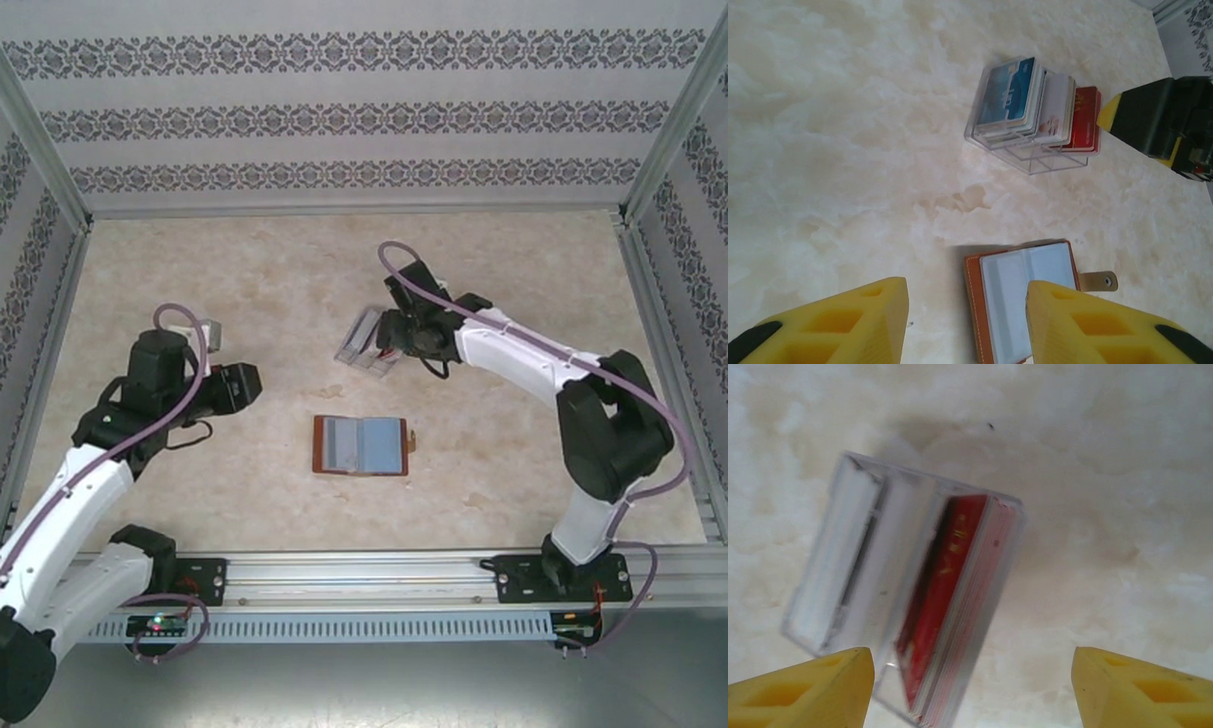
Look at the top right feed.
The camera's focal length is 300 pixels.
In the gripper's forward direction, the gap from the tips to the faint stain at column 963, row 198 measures 19 cm.
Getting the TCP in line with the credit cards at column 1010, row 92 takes 4 cm right and 2 cm up.
